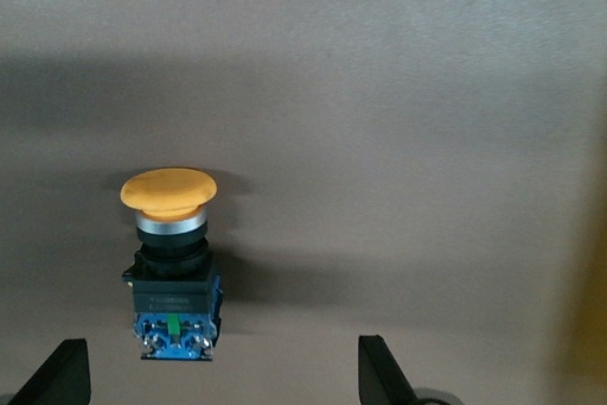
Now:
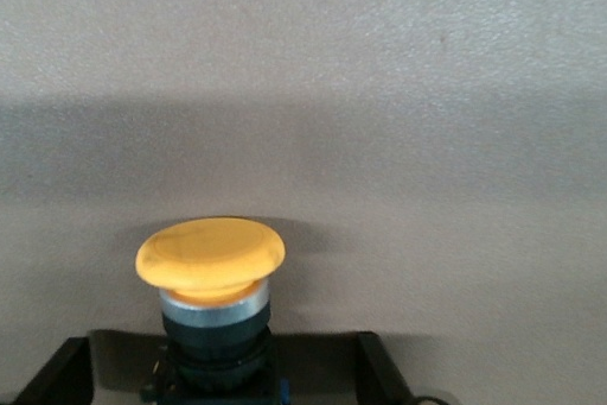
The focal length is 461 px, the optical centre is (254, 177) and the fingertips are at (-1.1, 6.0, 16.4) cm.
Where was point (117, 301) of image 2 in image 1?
[109, 222]
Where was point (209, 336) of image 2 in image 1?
[165, 241]
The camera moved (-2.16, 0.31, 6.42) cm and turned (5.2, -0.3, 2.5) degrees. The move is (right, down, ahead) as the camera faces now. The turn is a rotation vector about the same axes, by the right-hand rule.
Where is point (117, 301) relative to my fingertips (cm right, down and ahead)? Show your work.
Match in image 1: (109, 222)
Lens distortion: small
With the camera's turn undone = (109, 222) rotated by (-5.2, 0.3, -2.5) degrees = (113, 271)
Shift in y = 271 - 301 = -30 px
Pixels from centre = 271 - 177 = 94 px
Depth = (focal length * move down - pixels from centre * move ahead) / shift = (461 * 0.31 - 94 * 6.42) / (-30) = (142.91 - 603.48) / (-30) = -460.57 / (-30) = 15.4 cm
Right of the camera = (x - centre x) * depth / focal length = (117 - 254) * 15.4 / 461 = -4.6 cm
Down from the camera = (y - centre y) * depth / focal length = (301 - 177) * 15.4 / 461 = 4.1 cm
Offset = (right, down, depth) - fingertips = (-4.6, 4.1, 15.4) - (-1.1, 6.0, 16.4) = (-3.5, -1.9, -1.0) cm
Between the fingers? no
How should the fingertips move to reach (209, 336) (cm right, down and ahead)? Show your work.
Match in image 1: (165, 241)
Lens distortion: small
With the camera's turn undone = (165, 241) rotated by (-5.2, 0.3, -2.5) degrees = (170, 288)
Shift in y = 288 - 336 = -48 px
Pixels from centre = 288 - 177 = 111 px
Depth = (focal length * move down - pixels from centre * move ahead) / shift = (461 * 0.31 - 111 * 6.42) / (-48) = (142.91 - 712.62) / (-48) = -569.71 / (-48) = 11.9 cm
Right of the camera = (x - centre x) * depth / focal length = (209 - 254) * 11.9 / 461 = -1.2 cm
Down from the camera = (y - centre y) * depth / focal length = (336 - 177) * 11.9 / 461 = 4.1 cm
Offset = (right, down, depth) - fingertips = (-1.2, 4.1, 11.9) - (-1.1, 6.0, 16.4) = (-0.1, -1.9, -4.5) cm
Between the fingers? no
